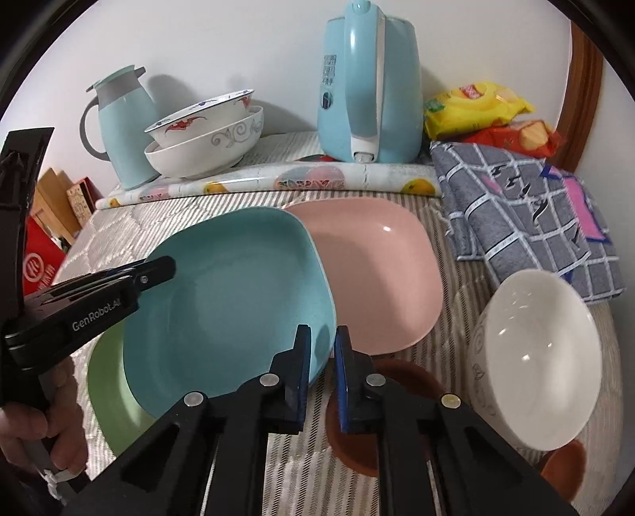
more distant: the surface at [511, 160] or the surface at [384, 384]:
the surface at [511, 160]
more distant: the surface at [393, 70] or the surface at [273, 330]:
the surface at [393, 70]
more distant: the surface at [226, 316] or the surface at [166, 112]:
the surface at [166, 112]
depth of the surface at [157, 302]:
6.2 in
